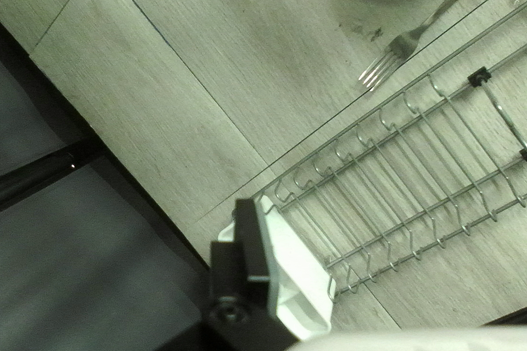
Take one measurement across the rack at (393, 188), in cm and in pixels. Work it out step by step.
Actual size ≈ 16.5 cm
Edges: (416, 78), (508, 208)
Size in pixels = √((508 - 416)² + (208 - 78)²) = 159 px
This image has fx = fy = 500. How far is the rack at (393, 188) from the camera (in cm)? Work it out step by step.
Depth = focal length × actual size / size in pixels = 500 × 16.5 / 159 = 51.9 cm
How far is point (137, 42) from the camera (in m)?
0.589
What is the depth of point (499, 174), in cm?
50.4
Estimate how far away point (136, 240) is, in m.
0.694
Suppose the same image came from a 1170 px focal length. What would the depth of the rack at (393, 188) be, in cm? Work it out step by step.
Depth = focal length × actual size / size in pixels = 1170 × 16.5 / 159 = 121.4 cm
